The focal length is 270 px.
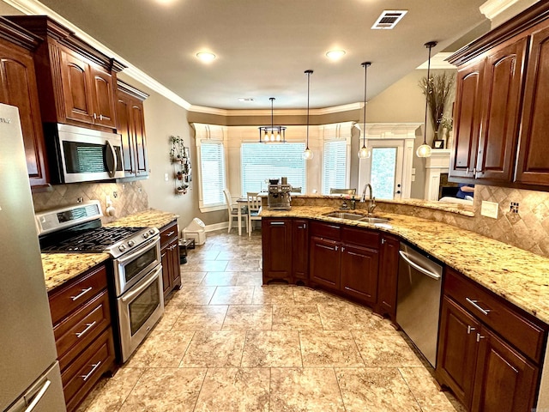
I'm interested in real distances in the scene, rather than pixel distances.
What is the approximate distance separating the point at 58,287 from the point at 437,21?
3496 mm

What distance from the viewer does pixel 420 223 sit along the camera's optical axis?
2.81 metres

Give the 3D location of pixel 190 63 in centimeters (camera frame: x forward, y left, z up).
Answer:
(332, 105, 176)

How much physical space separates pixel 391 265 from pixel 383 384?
101 centimetres

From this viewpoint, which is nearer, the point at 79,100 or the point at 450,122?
the point at 79,100

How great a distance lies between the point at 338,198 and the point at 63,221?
3091 mm

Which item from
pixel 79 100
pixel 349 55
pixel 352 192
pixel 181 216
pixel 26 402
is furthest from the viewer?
pixel 181 216

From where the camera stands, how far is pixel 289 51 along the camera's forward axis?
9.80 feet

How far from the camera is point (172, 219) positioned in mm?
3178

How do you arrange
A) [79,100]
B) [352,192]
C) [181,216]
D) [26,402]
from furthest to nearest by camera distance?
[181,216] > [352,192] > [79,100] > [26,402]

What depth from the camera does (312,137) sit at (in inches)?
250

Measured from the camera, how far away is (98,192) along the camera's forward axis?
284 centimetres

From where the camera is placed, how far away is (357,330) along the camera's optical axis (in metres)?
2.54

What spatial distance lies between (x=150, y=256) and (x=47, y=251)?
2.44 ft

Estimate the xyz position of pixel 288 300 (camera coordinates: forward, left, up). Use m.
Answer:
(3.14, -0.17, -1.11)

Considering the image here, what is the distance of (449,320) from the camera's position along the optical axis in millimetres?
1777

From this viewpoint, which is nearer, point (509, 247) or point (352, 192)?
point (509, 247)

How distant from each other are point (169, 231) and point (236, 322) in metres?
1.27

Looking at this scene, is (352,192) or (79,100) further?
(352,192)

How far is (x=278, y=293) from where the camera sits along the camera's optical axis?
10.9 feet

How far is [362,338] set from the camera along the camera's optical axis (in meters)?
2.42

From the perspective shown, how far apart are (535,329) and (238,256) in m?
3.94

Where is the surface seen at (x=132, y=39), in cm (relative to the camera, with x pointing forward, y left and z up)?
(265, 140, 164)
